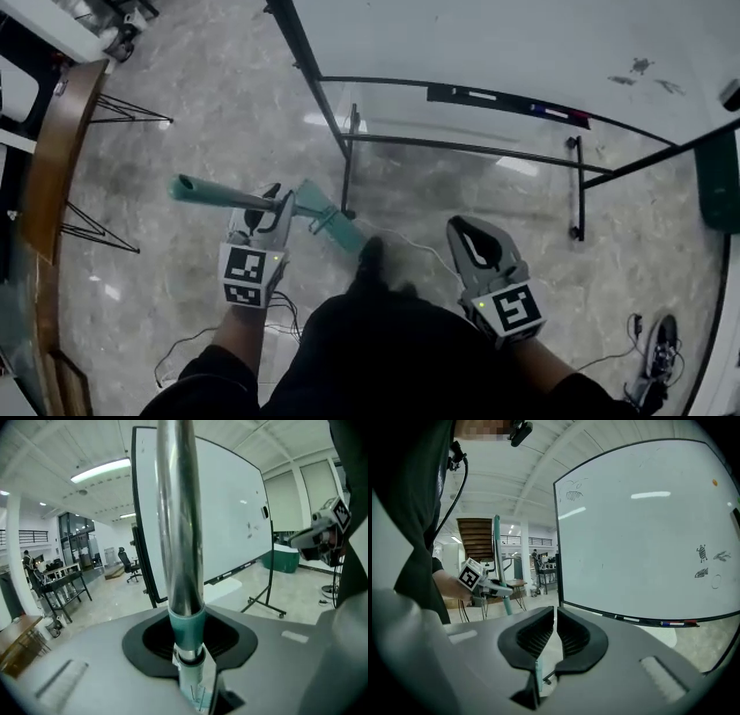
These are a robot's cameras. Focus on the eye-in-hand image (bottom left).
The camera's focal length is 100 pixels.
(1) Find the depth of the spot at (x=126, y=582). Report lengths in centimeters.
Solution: 301.8
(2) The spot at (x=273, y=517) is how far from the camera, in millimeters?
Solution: 2043
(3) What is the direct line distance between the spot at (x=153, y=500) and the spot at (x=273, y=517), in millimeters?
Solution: 3490
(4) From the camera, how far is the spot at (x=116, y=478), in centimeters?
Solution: 148.6
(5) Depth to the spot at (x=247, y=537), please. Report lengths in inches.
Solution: 23.0
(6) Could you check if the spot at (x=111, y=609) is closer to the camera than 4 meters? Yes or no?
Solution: Yes
